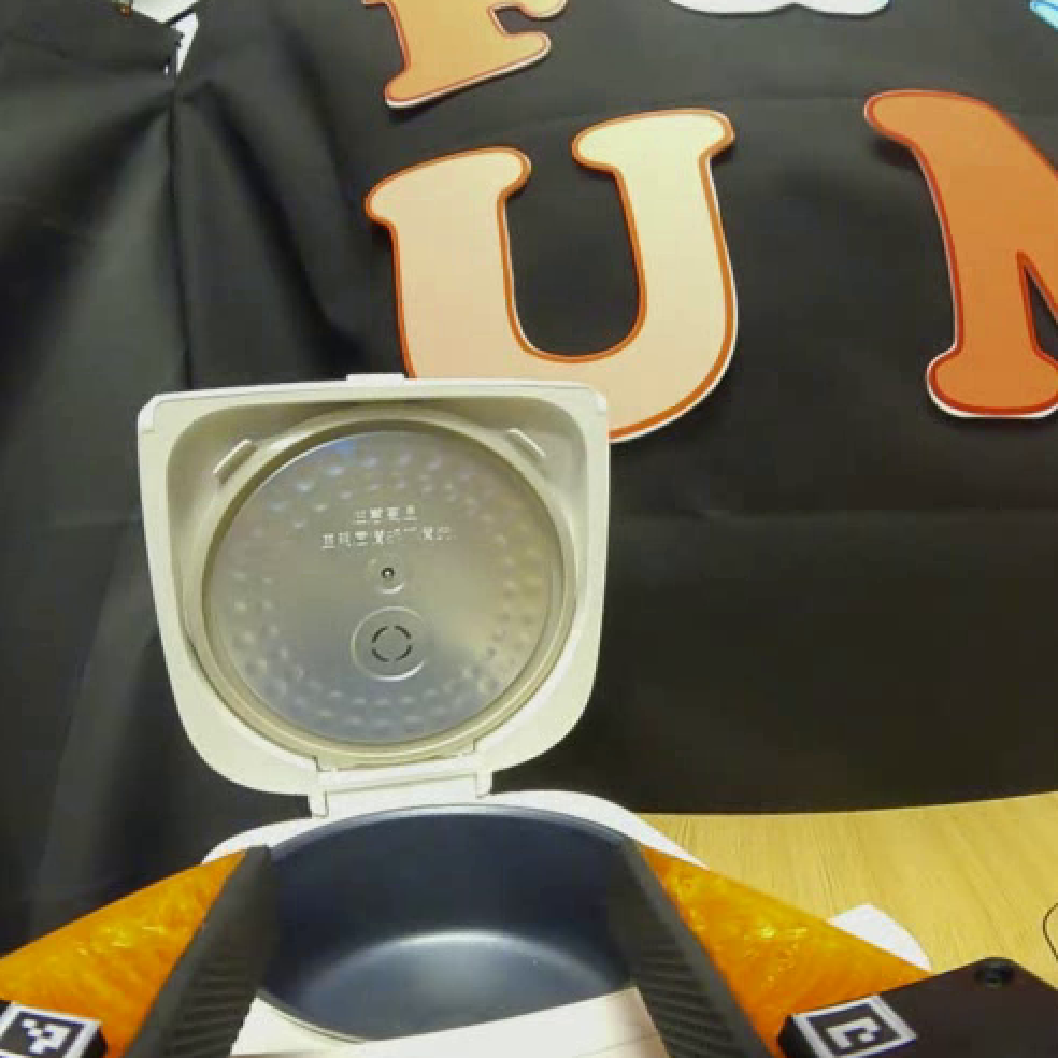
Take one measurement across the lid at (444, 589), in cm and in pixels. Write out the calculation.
True size ≈ 23.1 cm
Opposite edges: (156, 607), (603, 580)
Size in the image = √((603 − 156)² + (607 − 580)²) = 448 px
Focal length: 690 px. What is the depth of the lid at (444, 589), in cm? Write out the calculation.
Depth = focal length × true size / size in the image = 690 × 23.1 / 448 = 35.6 cm
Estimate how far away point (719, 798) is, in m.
0.523
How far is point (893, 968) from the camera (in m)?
0.073
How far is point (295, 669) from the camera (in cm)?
34.4
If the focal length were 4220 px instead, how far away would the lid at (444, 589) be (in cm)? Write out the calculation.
Depth = focal length × true size / size in the image = 4220 × 23.1 / 448 = 217.6 cm
